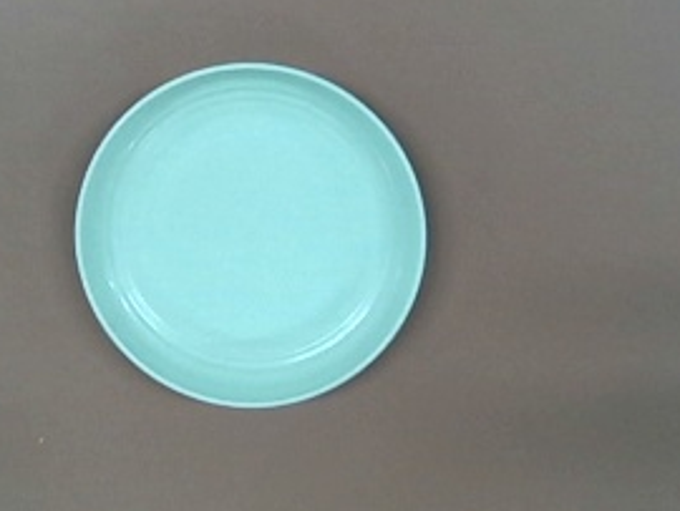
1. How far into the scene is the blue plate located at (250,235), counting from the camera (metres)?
~0.570 m.
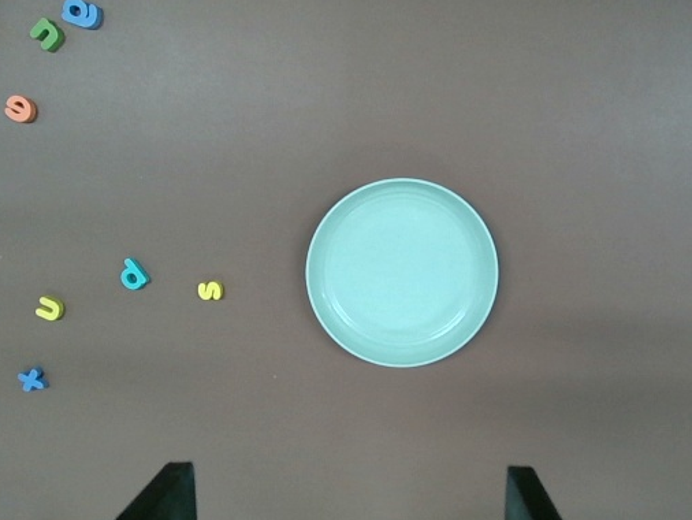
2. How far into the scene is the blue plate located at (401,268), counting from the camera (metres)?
~0.564 m.
